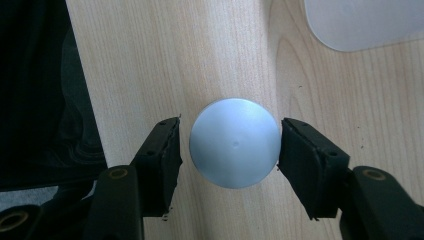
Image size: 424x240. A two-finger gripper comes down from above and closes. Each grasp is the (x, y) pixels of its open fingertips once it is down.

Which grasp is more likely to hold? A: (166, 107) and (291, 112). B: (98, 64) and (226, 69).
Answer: A

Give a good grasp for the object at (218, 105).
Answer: [[181, 163], [277, 104]]

